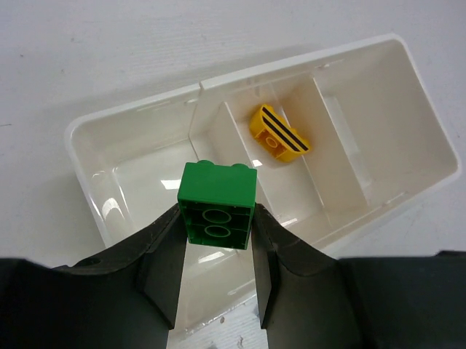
Which is at less depth: the green lego at (x=218, y=203) or the white tray at (x=81, y=139)? Answer in JSON.
Answer:
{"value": "green lego"}
Determine the physical width of the green lego at (x=218, y=203). I need it in centimeters. Answer in JSON.
Answer:
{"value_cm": 3.2}
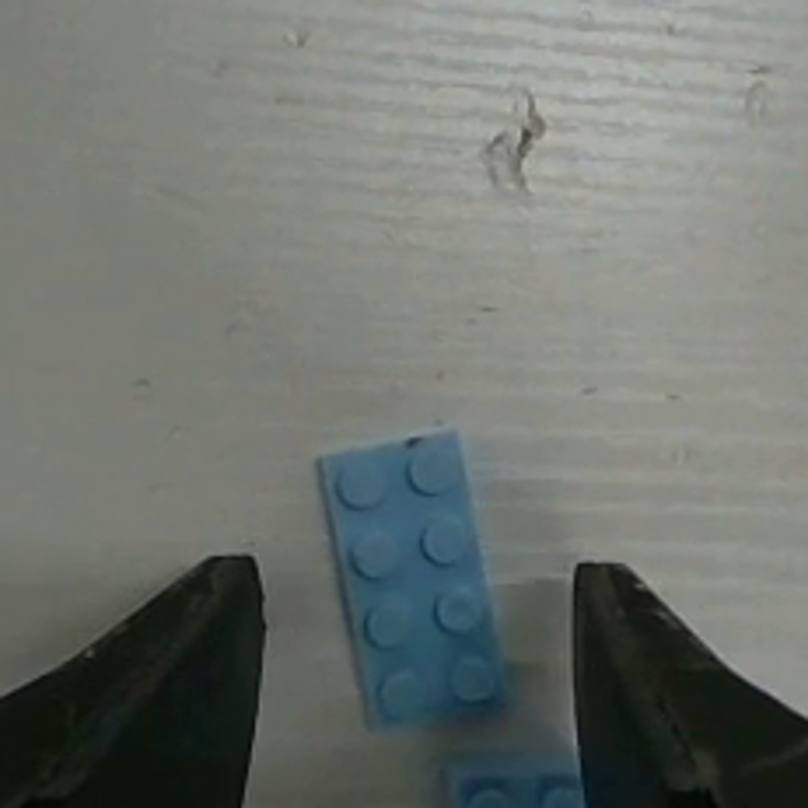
Determine the physical width of the long blue lego at (x=414, y=582). I need it in centimeters. Answer in JSON.
Answer:
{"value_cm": 1.6}
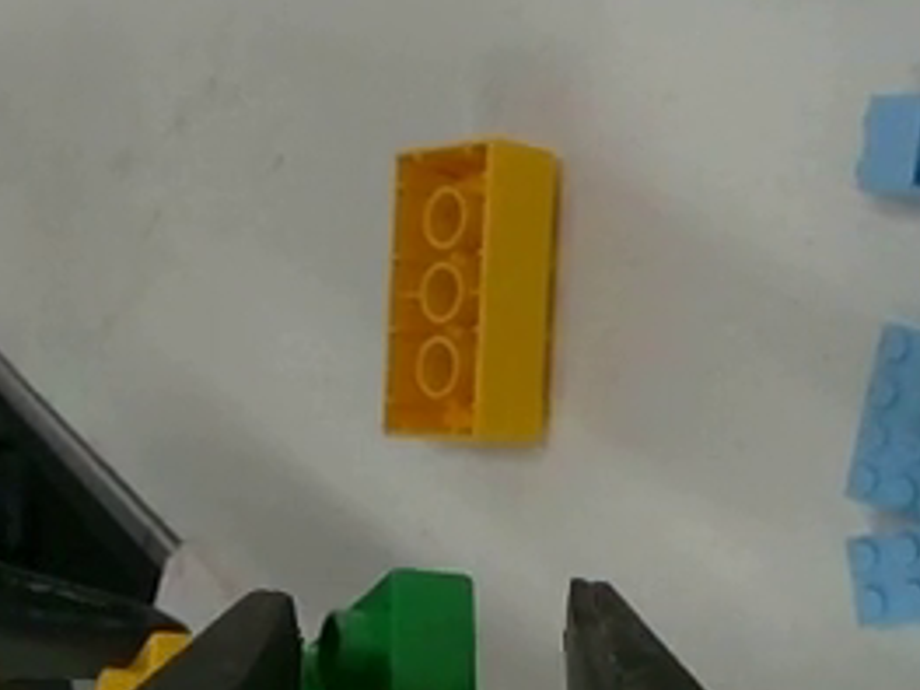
Determine the physical width of the orange brick at (x=473, y=285). I need it in centimeters. Answer in JSON.
Answer:
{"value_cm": 3.7}
